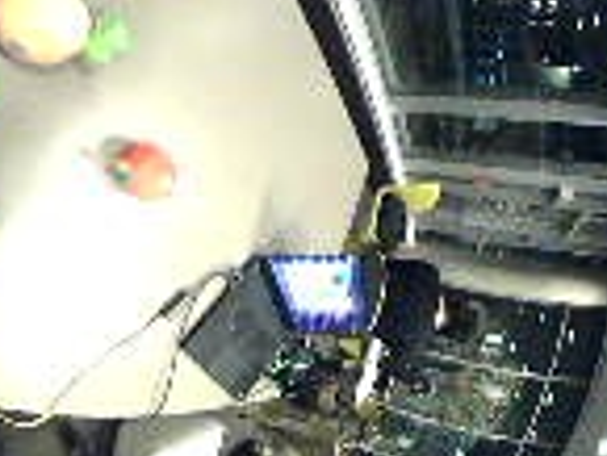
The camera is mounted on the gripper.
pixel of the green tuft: (110, 35)
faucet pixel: Not in the image
